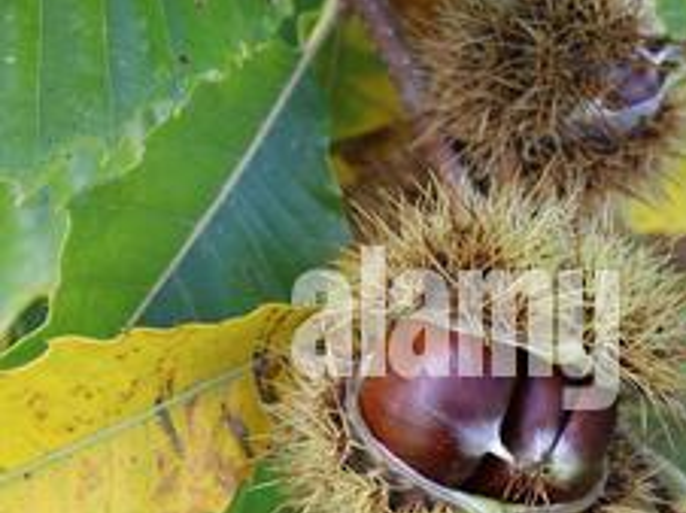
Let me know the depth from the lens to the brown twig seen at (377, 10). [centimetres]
about 42.5 centimetres

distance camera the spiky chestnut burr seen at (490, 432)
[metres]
about 0.369 metres

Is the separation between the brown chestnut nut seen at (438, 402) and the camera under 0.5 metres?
yes

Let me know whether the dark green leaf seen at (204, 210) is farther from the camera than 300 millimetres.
yes

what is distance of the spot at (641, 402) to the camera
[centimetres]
about 38.8 centimetres

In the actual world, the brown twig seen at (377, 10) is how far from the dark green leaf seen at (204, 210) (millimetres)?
about 46 millimetres

